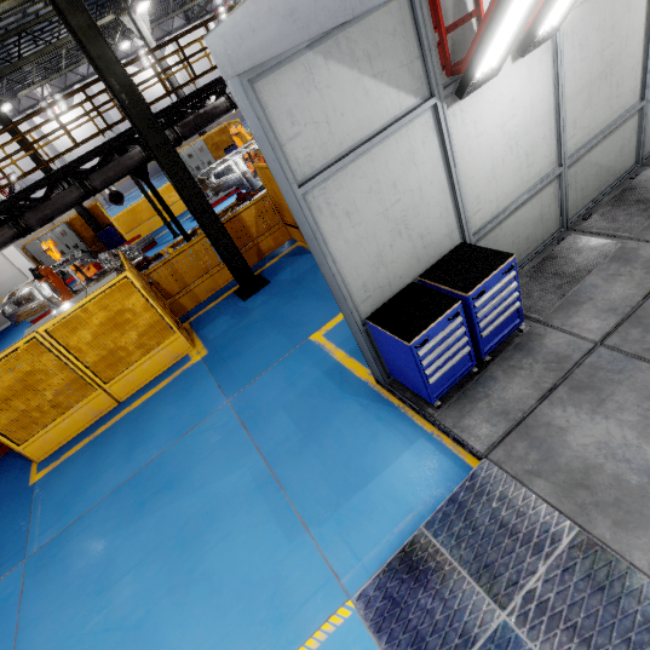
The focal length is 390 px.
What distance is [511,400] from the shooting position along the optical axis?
4.53m

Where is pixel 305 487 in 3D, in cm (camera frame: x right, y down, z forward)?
(-26, 213, 501)

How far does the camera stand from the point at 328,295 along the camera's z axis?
27.1 feet

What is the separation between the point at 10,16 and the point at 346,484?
71.1ft

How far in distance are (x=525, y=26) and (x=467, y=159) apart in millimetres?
1312

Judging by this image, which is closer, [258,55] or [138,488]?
[258,55]

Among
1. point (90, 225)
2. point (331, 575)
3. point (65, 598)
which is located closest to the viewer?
point (331, 575)

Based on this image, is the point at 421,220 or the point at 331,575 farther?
the point at 421,220

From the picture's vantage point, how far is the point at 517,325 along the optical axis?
200 inches

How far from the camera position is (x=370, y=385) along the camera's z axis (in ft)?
19.3

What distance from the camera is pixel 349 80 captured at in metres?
3.76

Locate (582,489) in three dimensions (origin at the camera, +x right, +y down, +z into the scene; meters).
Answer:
(2.38, 1.53, 3.57)

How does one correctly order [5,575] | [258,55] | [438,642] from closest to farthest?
1. [258,55]
2. [438,642]
3. [5,575]

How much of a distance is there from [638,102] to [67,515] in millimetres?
11508

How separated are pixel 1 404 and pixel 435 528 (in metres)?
8.17

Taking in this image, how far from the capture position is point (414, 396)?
16.8ft

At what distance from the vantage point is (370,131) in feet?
13.3

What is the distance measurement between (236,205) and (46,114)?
80.8ft

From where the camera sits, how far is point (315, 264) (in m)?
9.59

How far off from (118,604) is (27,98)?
3694 centimetres

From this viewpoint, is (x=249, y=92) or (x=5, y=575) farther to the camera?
(x=5, y=575)

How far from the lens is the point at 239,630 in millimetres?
4027

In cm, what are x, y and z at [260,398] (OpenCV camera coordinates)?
(-112, 129, 668)
